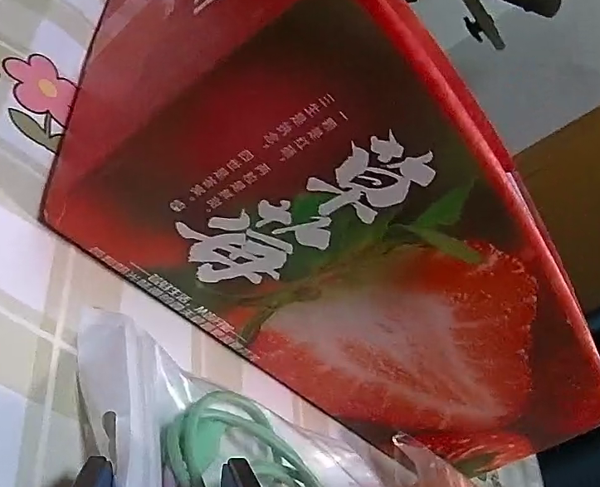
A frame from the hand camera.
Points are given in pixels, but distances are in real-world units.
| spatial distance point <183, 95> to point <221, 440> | 0.10 m. |
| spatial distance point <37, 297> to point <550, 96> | 1.00 m. |
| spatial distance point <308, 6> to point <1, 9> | 0.16 m. |
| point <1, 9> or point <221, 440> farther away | Point <1, 9>. |
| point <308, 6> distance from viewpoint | 0.15 m. |
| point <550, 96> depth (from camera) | 0.99 m. |
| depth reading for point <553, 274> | 0.23 m. |
